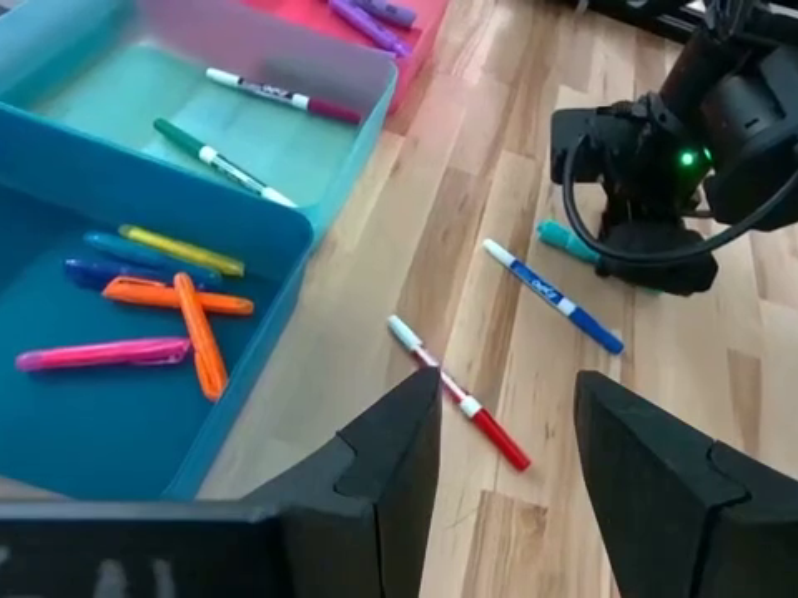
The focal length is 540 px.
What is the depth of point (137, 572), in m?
0.04
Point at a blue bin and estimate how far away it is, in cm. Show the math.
Pixel: (97, 432)
Edge pixels: (15, 480), (128, 153)
Size in the image = sqrt((128 - 15)^2 + (480 - 153)^2) = 346 px
Actual size: about 19.2 cm
Depth = focal length * actual size / size in the image = 540 * 19.2 / 346 = 30.0 cm
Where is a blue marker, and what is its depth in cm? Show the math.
Pixel: (571, 309)
Edge pixels: (485, 240), (620, 350)
Size in the image = sqrt((620 - 485)^2 + (350 - 240)^2) = 174 px
Actual size: about 13.8 cm
Depth = focal length * actual size / size in the image = 540 * 13.8 / 174 = 42.8 cm
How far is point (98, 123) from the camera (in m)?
0.41
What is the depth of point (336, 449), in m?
0.07
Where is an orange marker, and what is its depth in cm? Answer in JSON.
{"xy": [211, 374], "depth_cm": 32.1}
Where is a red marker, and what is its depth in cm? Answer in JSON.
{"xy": [471, 406], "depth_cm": 35.7}
